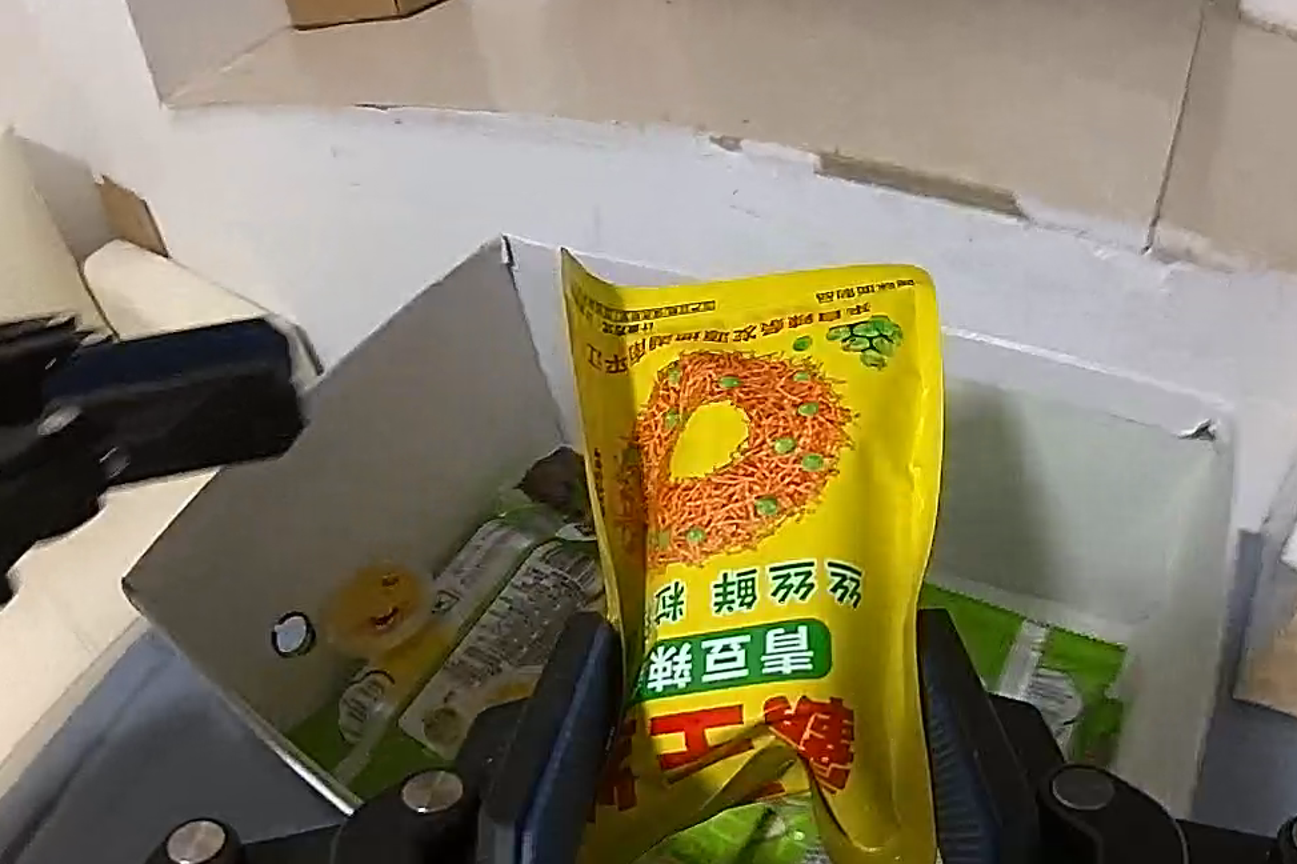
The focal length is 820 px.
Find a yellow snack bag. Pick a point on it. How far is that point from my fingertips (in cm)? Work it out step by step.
Where the fingertips would meet: pixel (756, 649), depth ≈ 12.9 cm
Yellow snack bag: pixel (761, 424), depth ≈ 13.6 cm
Forward = object depth - fingertip depth = 13.6 - 12.9 = 0.7 cm
Right of the fingertips ≈ 0.1 cm
Down from the fingertips ≈ -3.6 cm
Straight-line distance = √(forward² + right² + down²) = √(0.7² + 0.1² + (-3.6)²) = 3.7 cm
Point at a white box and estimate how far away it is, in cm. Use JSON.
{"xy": [1087, 486], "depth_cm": 25.1}
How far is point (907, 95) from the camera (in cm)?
37.2
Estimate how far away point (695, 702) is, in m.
0.11
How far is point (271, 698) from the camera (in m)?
0.26
